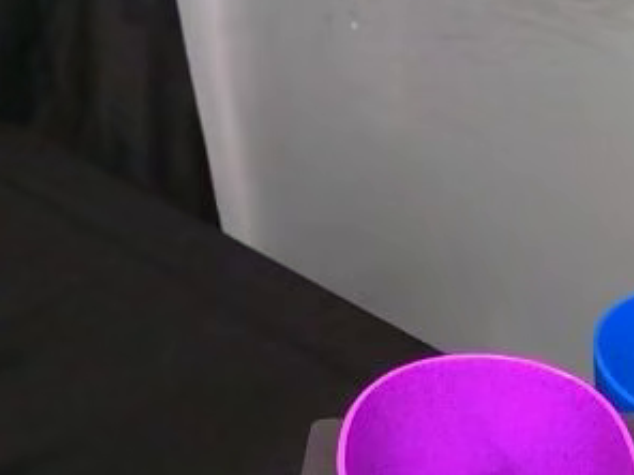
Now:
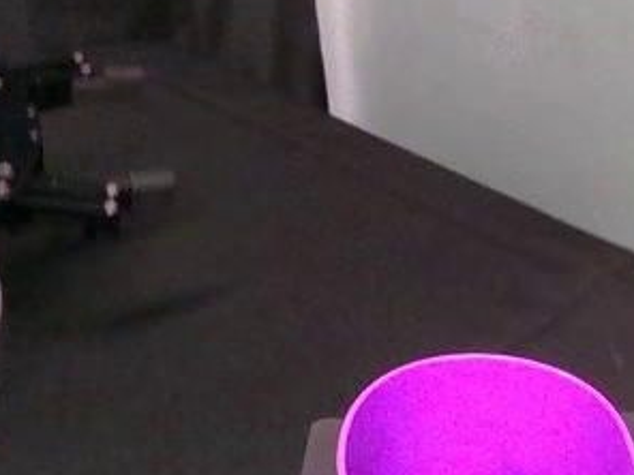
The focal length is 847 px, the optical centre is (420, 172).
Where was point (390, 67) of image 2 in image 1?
[274, 127]
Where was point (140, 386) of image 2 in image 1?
out of view
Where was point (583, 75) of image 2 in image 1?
[467, 141]
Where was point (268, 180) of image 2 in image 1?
[108, 307]
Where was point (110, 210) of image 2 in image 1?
out of view
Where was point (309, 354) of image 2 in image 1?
out of view
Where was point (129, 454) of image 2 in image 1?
out of view
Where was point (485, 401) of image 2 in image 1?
moved
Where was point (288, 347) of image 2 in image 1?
out of view
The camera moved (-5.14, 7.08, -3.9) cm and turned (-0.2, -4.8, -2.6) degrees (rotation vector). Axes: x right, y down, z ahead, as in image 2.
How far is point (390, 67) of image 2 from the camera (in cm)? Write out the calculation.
Same point in image 1: (274, 127)
Lens distortion: small
With the camera's turn undone = (274, 127) rotated by (0.2, 4.8, 2.6) degrees = (348, 120)
Parallax in y = 120 − 67 = 53 px
Pixels from centre = 120 − 172 = -52 px
Depth = (focal length × move down − pixels from centre × move ahead) ÷ parallax = (847 × 7.08 − (-52) × (-3.9)) ÷ 53 = (5996.76 − 202.8) ÷ 53 = 5793.96 ÷ 53 = 109.3 cm
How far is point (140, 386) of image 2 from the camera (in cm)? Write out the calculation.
Same point in image 1: out of view, so can't triangulate
Depth by eye ≈ 39.2 cm
